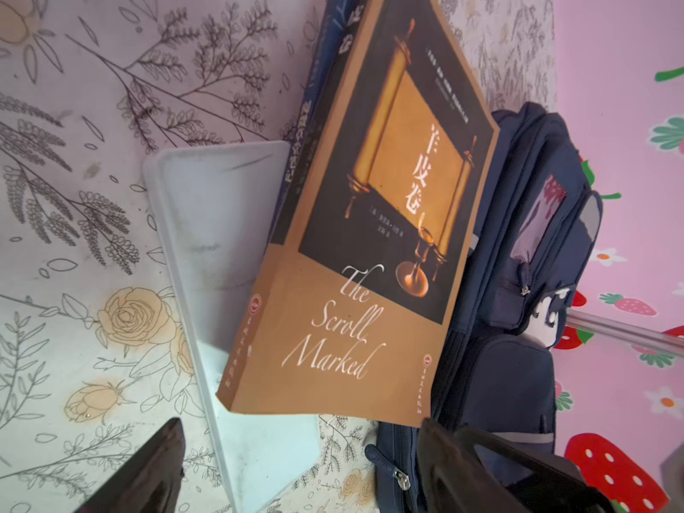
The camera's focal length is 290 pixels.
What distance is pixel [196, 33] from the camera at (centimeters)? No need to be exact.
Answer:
12 cm
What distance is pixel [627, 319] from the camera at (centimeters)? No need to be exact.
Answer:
80 cm
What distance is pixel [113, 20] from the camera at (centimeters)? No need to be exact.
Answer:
10 cm
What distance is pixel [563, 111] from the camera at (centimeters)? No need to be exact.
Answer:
49 cm
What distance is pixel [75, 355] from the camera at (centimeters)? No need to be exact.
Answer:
10 cm
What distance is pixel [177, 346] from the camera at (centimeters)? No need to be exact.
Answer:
13 cm
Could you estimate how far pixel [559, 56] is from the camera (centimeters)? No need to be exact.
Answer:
44 cm
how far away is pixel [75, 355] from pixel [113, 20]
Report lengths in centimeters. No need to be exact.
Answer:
12 cm
